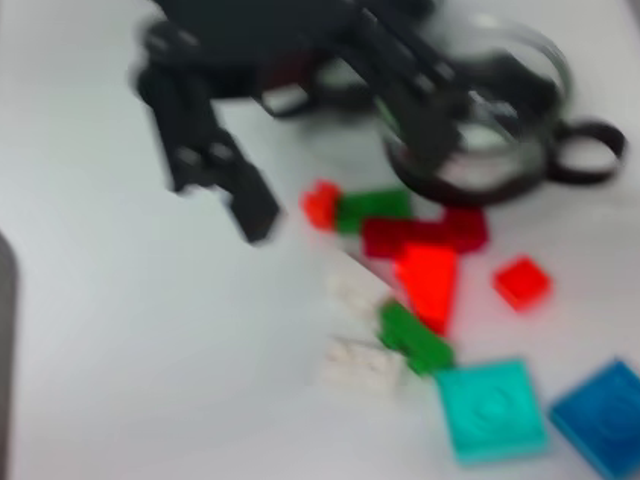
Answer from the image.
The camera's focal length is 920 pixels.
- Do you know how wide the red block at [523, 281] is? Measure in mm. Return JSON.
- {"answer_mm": 18}
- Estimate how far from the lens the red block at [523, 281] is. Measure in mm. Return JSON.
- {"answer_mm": 353}
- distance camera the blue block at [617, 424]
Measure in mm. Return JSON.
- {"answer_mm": 314}
